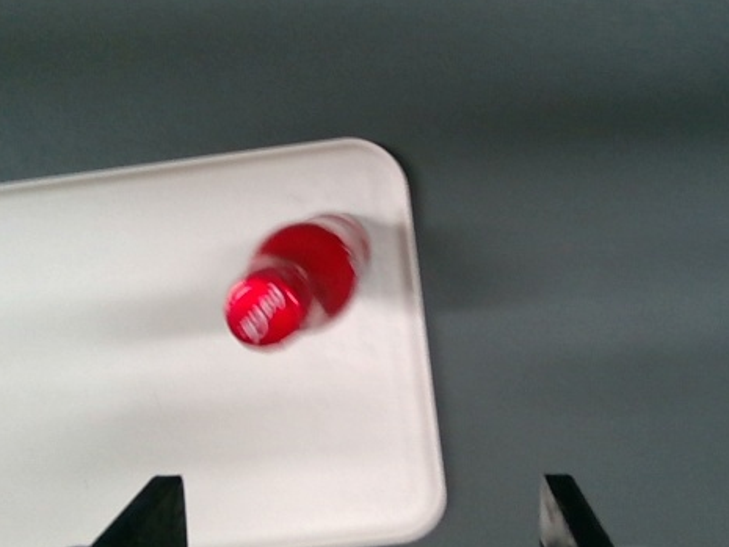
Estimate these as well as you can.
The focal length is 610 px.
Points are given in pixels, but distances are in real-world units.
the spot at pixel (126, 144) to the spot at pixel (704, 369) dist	0.400 m
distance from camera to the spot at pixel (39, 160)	0.388 m
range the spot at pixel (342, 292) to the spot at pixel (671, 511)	0.303 m
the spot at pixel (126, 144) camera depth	0.383 m
